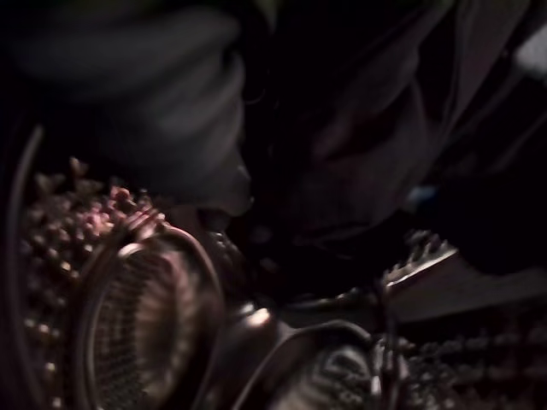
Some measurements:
(1) Tell me which of point x=226, y=218 and point x=173, y=150 is more distant from the lens.
Solution: point x=226, y=218
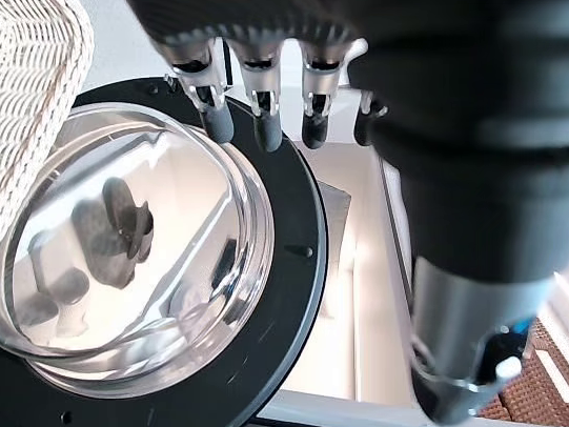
(2) Tell me which of point x=181, y=318 and point x=468, y=268 is more distant from the lens.
Solution: point x=181, y=318
